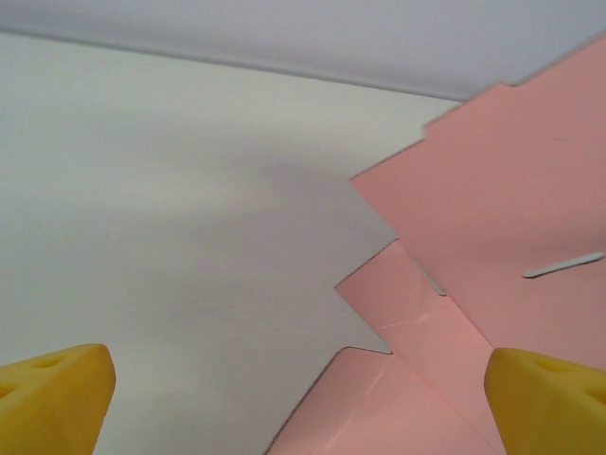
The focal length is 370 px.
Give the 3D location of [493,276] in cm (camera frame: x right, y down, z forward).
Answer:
(9.3, 2.3, 17.7)

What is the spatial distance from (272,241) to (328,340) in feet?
0.338

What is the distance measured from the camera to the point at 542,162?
0.135m

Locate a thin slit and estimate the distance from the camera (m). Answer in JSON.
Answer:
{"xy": [563, 265], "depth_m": 0.163}

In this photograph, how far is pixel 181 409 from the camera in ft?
0.831

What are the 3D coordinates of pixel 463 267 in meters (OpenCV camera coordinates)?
(0.078, 0.019, 0.176)

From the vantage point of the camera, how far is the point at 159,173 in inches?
13.90

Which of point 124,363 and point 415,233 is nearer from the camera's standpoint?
point 415,233

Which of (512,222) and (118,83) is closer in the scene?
(512,222)

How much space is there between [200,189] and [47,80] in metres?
0.198

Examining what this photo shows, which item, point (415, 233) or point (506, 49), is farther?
point (506, 49)

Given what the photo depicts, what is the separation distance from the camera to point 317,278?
342 mm

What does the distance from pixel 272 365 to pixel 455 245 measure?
18.0 cm

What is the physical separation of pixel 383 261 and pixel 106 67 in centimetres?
39.2

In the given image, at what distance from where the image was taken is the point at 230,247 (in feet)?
1.091

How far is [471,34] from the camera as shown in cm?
52.5

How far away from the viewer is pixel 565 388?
0.228 ft

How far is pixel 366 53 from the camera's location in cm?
53.0
